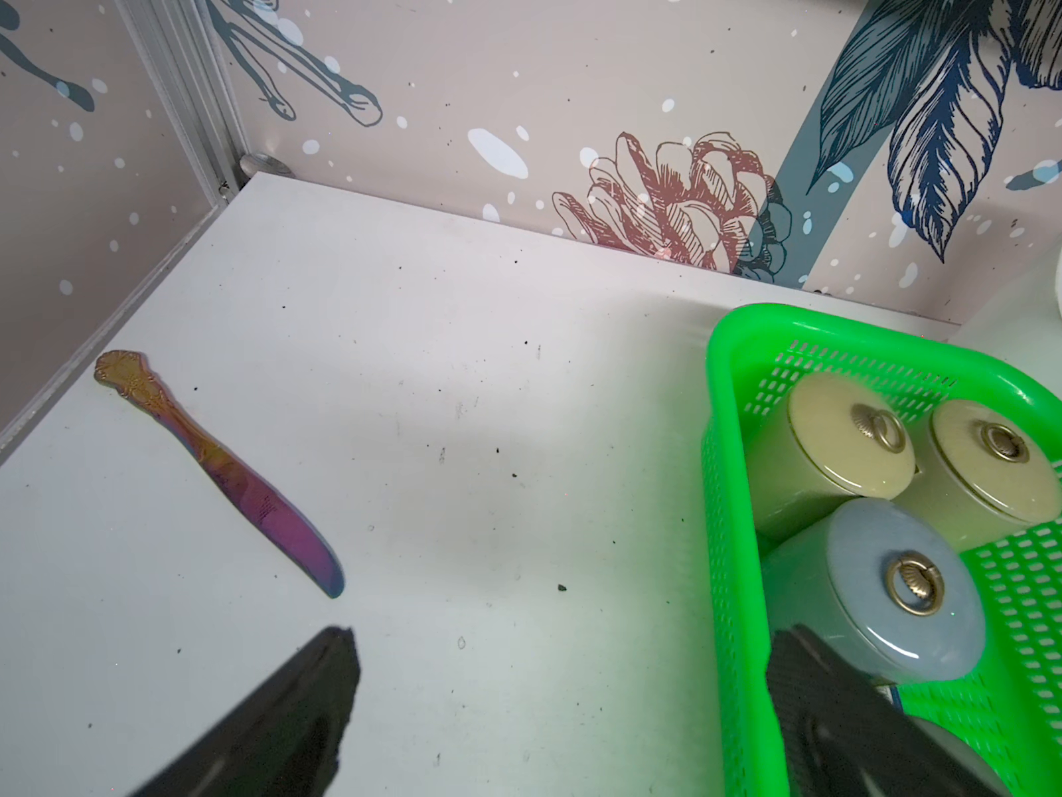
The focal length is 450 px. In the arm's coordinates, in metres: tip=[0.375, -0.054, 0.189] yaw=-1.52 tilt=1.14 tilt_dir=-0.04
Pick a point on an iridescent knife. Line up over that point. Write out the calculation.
Iridescent knife: at (226, 475)
Where the gripper would land: (501, 712)
Error right in the image ≈ -0.177 m
Error up in the image ≈ 0.109 m
Image right, in the arm's axes = (cos(yaw), sin(yaw)) = (cos(-1.52), sin(-1.52)) = (0.051, -0.999)
Image up, in the arm's axes = (-sin(yaw), cos(yaw)) = (0.999, 0.051)
Move = error right × image right + error up × image up = -0.177 × (0.051, -0.999) + 0.109 × (0.999, 0.051) = (0.100, 0.182) m
Target = tip + move = (0.375, -0.054) + (0.100, 0.182) = (0.475, 0.128) m
Length of the move = √(0.100² + 0.182²) = 0.208 m
Lined up already (within 0.02 m)? 0.208 ≥ 0.02, so no
